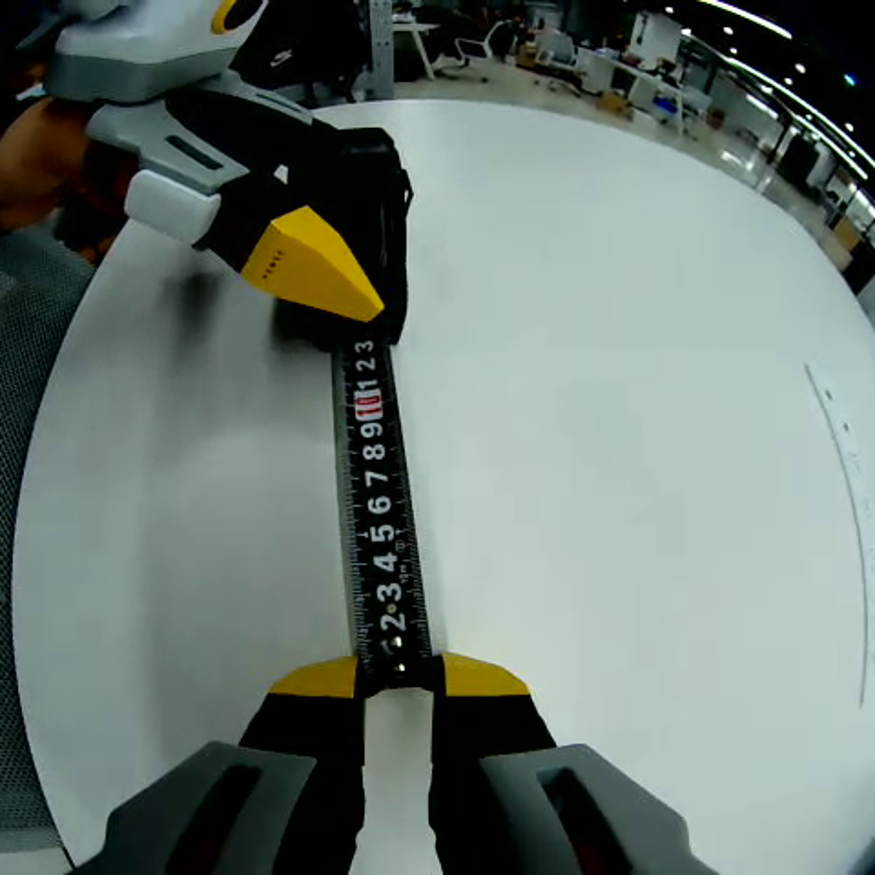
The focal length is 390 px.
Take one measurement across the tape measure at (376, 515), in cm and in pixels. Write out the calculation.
Physical size ≈ 2.2 cm
Opposite edges: (344, 519), (413, 512)
Size in pixels = √((413 - 344)² + (519 - 512)²) = 69 px
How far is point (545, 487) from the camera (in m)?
0.140
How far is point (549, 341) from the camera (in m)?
0.161
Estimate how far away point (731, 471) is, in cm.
14.0
